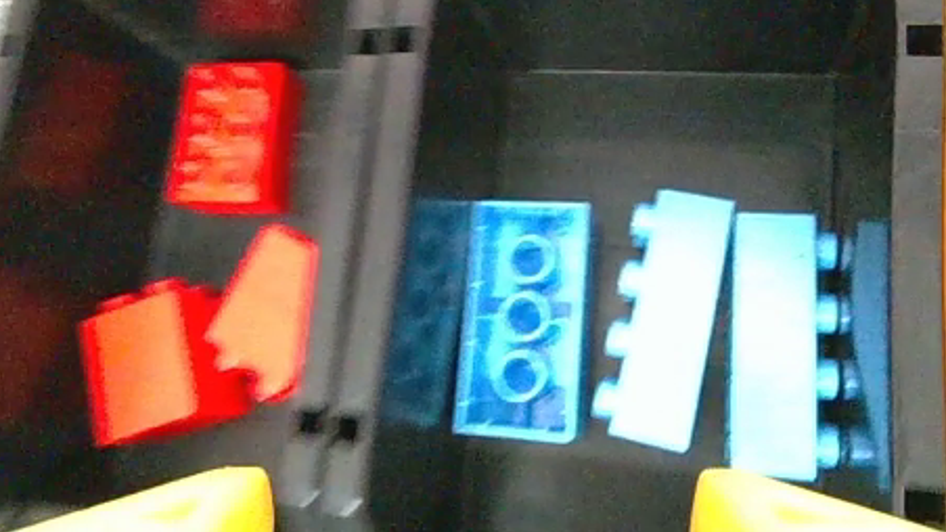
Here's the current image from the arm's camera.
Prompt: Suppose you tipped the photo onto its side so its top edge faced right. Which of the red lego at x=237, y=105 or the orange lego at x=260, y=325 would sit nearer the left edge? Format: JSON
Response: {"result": "the orange lego"}

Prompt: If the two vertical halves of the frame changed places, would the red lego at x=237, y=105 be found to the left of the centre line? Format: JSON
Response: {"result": "no"}

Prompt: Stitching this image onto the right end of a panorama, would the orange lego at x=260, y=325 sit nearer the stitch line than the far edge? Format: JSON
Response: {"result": "yes"}

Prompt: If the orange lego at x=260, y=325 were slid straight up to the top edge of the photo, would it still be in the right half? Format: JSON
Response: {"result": "no"}

